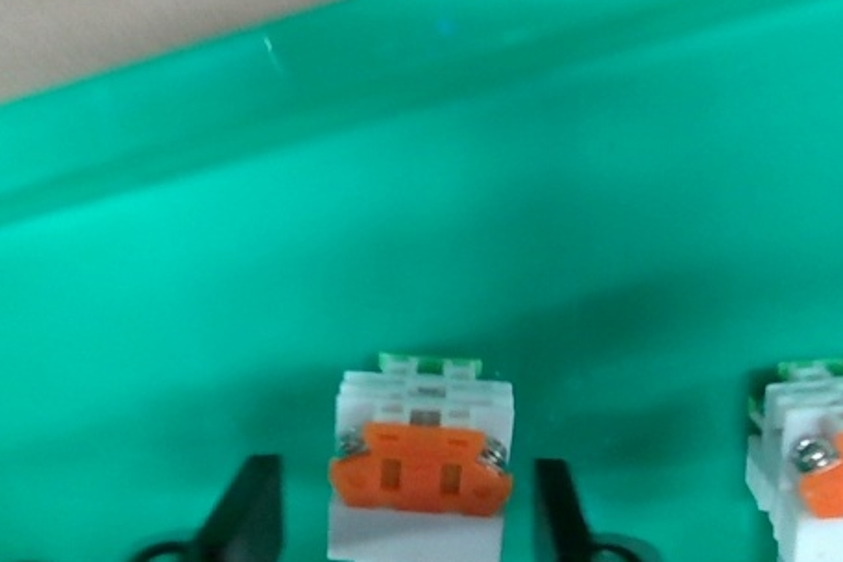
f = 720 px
<question>Looking at the wrist camera feed, what's the up/down separation between the tray at x=594, y=139 and the gripper's pointing line? [centimeters] A rough figure will do. Use signs: + is down.</question>
<answer>-8</answer>
<question>What lateral correction lines the TCP up with the tray at x=594, y=139? [centimeters] A rough figure will do. Count right as positive.</question>
<answer>+4</answer>
